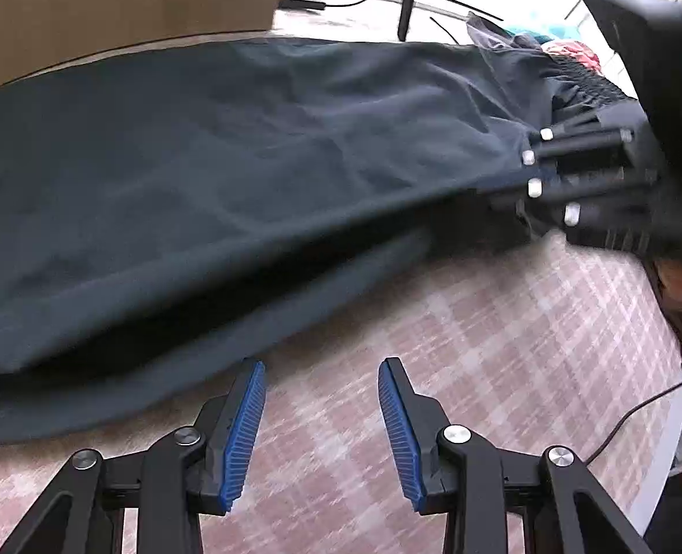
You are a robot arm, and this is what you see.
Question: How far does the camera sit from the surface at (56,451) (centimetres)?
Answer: Approximately 10.2 centimetres.

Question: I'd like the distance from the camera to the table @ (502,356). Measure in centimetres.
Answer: Approximately 19.6 centimetres.

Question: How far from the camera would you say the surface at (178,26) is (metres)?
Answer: Approximately 0.215 metres.

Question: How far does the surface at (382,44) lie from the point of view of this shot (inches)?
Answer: Approximately 10.7 inches.

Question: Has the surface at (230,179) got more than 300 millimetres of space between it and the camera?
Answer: No.

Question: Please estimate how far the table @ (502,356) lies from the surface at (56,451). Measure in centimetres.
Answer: Approximately 24.0 centimetres.

